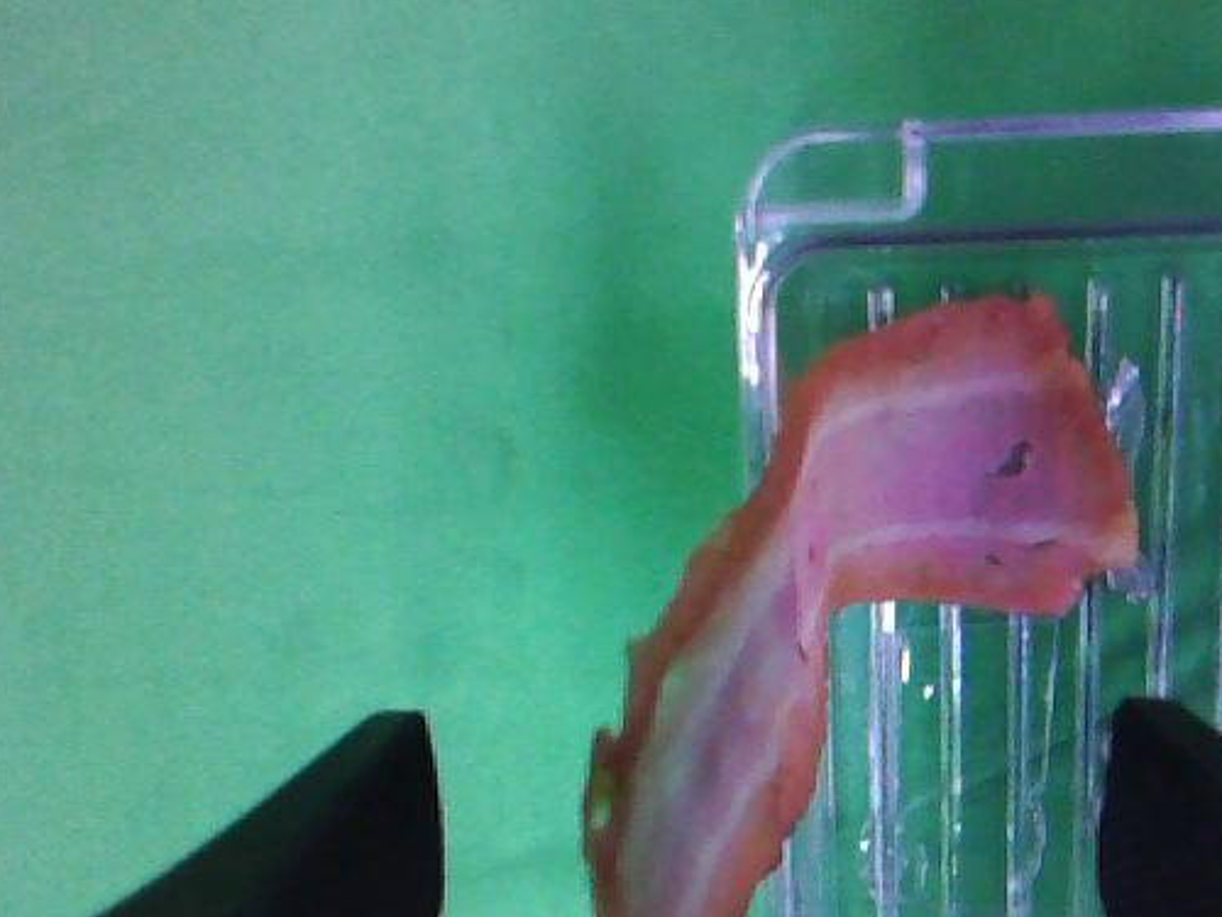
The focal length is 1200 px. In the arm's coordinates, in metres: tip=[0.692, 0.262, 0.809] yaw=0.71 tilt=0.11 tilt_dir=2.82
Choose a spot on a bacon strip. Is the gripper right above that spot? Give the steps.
Bacon strip: at (832, 578)
Where the gripper would land: (767, 749)
Error right in the picture ≈ 0.007 m
Error up in the picture ≈ -0.002 m
Picture right, in the arm's axes = (cos(yaw), sin(yaw)) = (cos(0.71), sin(0.71)) = (0.758, 0.652)
Picture up, in the arm's axes = (-sin(yaw), cos(yaw)) = (-0.652, 0.758)
Move = error right × picture right + error up × picture up = 0.007 × (0.758, 0.652) + (-0.002) × (-0.652, 0.758) = (0.007, 0.003) m
New position = tip + move = (0.692, 0.262) + (0.007, 0.003) = (0.699, 0.265) m
Length of the move = √(0.007² + 0.003²) = 0.008 m
Lined up (within 0.02 m)? 0.008 < 0.02, so yes
